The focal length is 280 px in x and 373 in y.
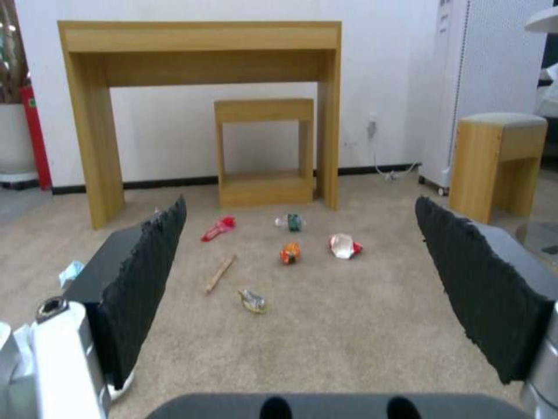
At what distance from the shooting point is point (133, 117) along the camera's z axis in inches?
77.12

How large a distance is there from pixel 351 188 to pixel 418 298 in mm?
1045

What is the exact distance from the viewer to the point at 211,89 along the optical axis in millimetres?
1991

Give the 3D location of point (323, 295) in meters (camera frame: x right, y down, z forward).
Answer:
(0.155, 0.230, 0.979)

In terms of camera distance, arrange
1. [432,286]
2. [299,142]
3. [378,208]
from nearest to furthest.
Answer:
[432,286] → [378,208] → [299,142]

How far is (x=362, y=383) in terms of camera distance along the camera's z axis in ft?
2.267

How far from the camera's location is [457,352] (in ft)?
2.509

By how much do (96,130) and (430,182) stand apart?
2.144m

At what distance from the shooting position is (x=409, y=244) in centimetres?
127.1

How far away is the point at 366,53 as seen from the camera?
2.082m

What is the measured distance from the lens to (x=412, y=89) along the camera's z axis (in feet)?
7.150

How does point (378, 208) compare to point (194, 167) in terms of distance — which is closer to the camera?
point (378, 208)

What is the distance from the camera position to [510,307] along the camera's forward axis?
0.079m

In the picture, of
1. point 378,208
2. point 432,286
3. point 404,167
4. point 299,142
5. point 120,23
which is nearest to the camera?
point 432,286

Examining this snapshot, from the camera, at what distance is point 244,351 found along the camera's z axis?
77.8 centimetres

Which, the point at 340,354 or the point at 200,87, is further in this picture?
the point at 200,87

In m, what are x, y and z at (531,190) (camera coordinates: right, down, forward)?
(1.324, -0.072, 1.444)

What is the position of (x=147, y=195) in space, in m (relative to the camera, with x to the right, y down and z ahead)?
(-0.903, -0.065, 1.914)

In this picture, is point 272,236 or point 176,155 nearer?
point 272,236

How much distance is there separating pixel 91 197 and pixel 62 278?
483 mm

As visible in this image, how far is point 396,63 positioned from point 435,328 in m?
1.749

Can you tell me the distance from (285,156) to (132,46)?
114.1 cm

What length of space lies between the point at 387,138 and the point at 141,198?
1.873 metres
